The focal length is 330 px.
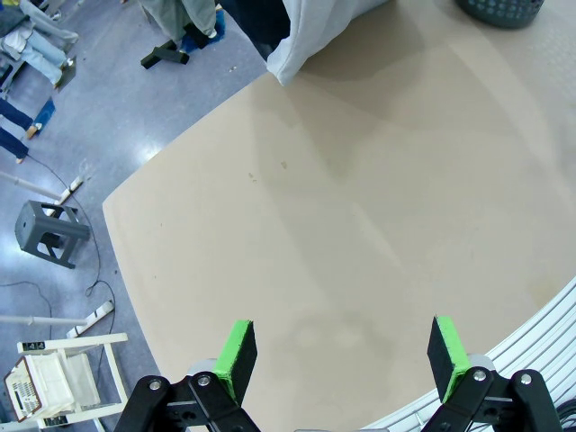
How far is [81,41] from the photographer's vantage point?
2.368 meters

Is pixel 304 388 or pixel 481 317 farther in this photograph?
pixel 304 388

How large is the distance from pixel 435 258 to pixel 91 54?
3.040m

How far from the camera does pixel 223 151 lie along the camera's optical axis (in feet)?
1.803

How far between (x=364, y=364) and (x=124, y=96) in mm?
2188

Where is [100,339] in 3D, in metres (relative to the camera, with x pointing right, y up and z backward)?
(-0.971, -0.623, -1.418)

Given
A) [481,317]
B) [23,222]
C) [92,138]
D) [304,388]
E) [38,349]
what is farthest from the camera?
[92,138]

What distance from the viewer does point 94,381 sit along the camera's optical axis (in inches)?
60.53

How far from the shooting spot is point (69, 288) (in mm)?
1770

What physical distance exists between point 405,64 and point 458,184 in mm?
225

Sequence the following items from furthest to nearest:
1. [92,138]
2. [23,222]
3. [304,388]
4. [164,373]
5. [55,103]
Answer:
[55,103], [92,138], [23,222], [164,373], [304,388]

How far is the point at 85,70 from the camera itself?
7.164 ft

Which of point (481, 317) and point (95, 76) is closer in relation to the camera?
point (481, 317)

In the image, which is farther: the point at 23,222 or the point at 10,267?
the point at 10,267

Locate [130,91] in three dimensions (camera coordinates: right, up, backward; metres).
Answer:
(-1.054, 0.868, -1.905)

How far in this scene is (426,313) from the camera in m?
0.401

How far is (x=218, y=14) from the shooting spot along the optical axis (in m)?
1.807

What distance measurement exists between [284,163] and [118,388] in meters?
1.616

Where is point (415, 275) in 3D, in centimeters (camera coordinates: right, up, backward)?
(17.5, -7.6, -41.6)

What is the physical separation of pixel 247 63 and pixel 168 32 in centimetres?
58.7

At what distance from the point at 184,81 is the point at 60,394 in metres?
1.825

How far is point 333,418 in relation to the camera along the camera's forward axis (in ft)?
1.331

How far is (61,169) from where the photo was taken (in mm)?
2003
